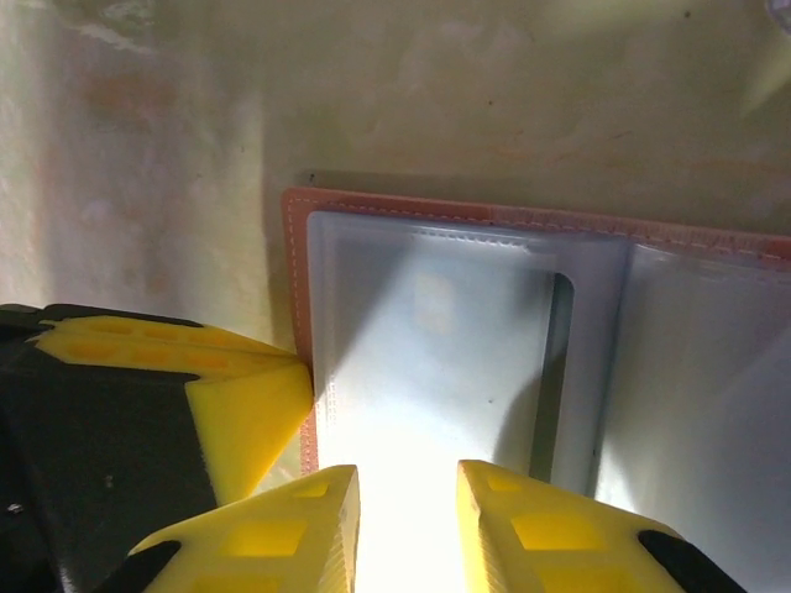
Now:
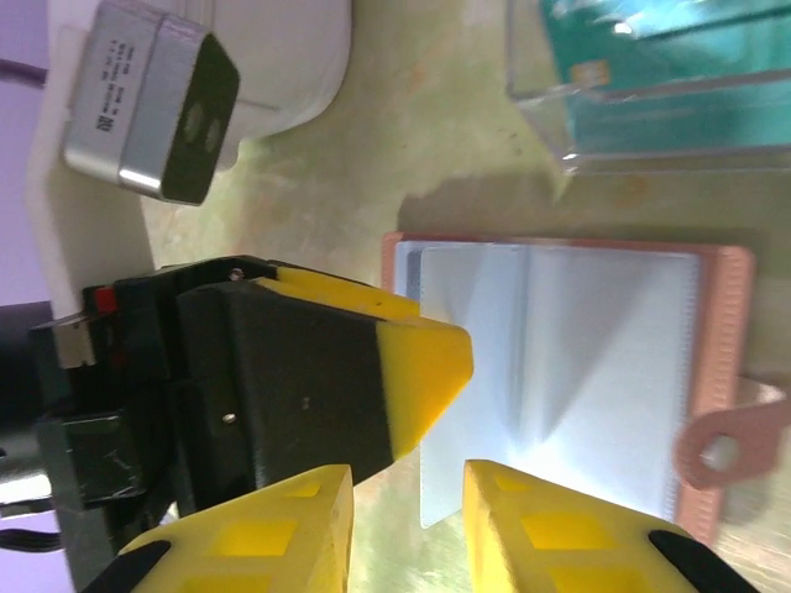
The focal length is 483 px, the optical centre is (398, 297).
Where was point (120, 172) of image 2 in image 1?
moved
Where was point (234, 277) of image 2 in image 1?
moved
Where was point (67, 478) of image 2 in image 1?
moved
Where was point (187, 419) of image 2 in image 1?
moved
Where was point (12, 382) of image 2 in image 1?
moved
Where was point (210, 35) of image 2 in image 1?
moved
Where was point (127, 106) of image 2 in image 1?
moved
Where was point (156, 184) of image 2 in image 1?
moved
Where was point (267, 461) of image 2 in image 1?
moved
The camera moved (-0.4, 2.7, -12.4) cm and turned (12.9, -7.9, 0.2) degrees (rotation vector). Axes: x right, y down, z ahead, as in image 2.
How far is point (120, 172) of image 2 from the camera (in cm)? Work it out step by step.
In image 1: it moved, so can't triangulate
Depth by eye ≈ 11.6 cm
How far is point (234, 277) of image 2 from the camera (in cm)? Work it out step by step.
In image 1: it moved, so can't triangulate
Depth by eye ≈ 15.3 cm
